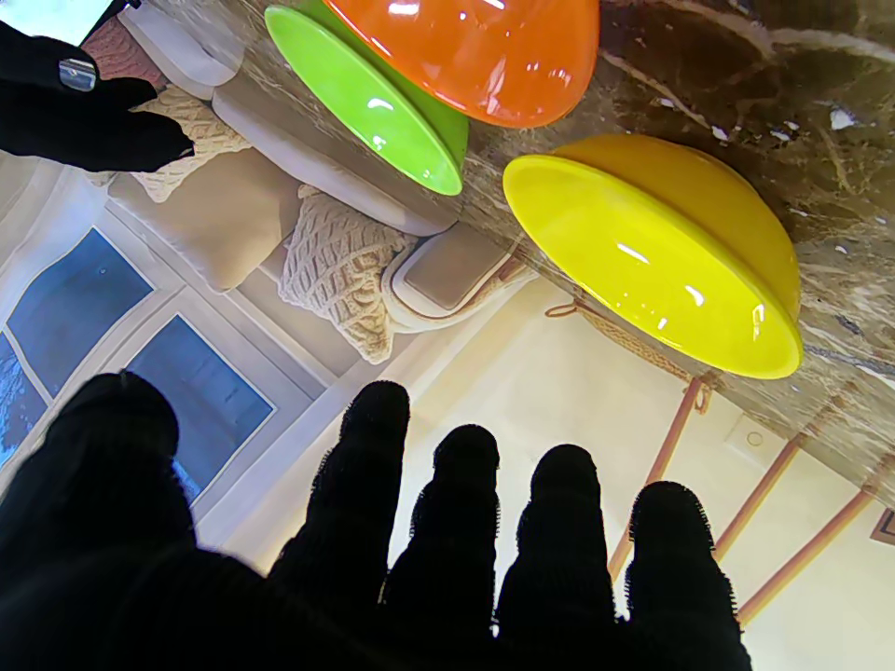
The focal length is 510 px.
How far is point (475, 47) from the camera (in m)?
0.18
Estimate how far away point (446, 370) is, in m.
0.57
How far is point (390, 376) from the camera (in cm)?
57.7
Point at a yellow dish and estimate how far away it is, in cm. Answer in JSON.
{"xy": [704, 243], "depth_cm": 15.9}
